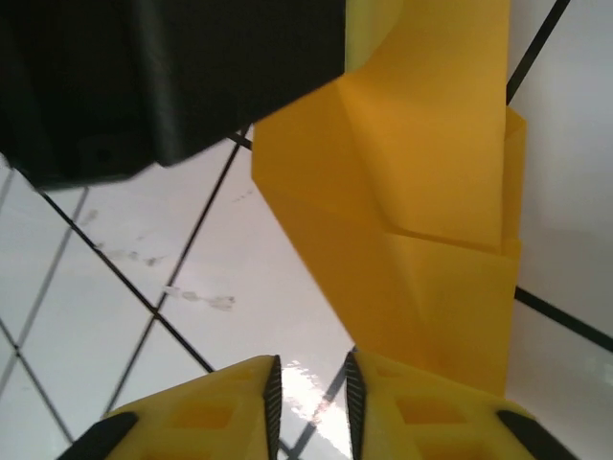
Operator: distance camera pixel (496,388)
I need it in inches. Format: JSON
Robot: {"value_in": 5}
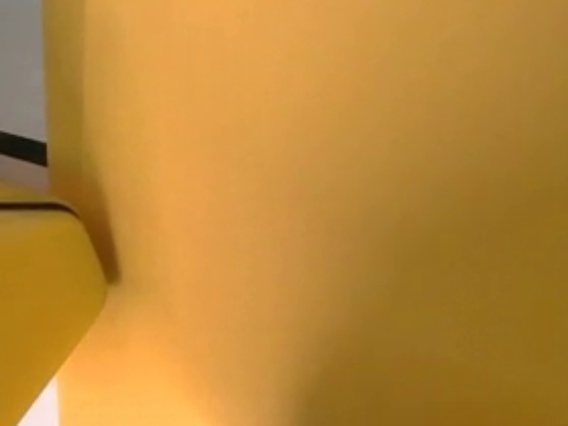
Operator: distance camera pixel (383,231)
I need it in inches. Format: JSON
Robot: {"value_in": 4}
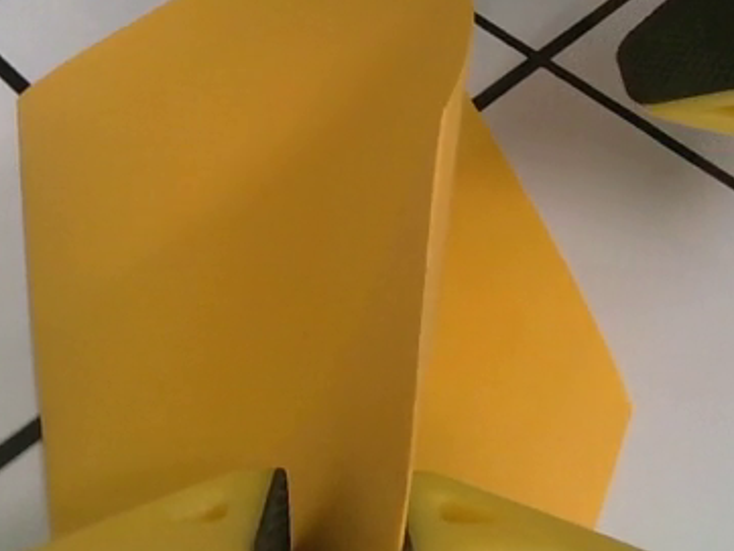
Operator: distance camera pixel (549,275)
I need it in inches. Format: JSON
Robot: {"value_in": 6}
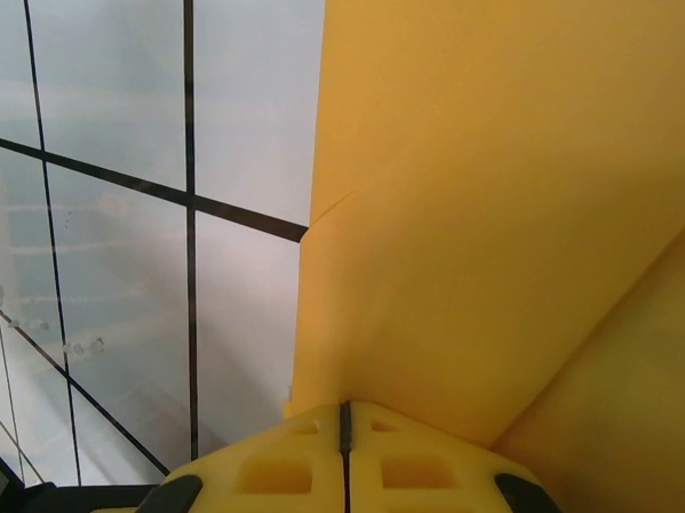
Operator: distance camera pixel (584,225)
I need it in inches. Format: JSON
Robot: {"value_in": 2}
